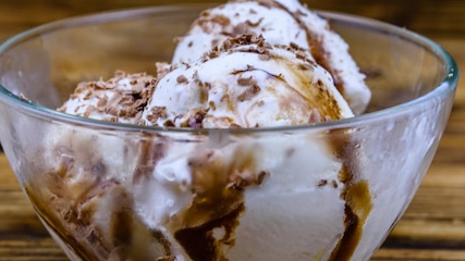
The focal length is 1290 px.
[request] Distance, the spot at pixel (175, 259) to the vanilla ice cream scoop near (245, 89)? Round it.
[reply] 2 inches
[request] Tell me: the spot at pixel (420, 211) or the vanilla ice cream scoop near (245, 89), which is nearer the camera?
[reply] the vanilla ice cream scoop near (245, 89)
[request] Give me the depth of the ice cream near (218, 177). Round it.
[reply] 12 inches
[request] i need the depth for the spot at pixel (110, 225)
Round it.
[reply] 13 inches
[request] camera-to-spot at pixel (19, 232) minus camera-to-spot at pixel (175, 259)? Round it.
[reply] 4 inches
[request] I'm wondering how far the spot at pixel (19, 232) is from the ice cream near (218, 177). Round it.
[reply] 6 inches
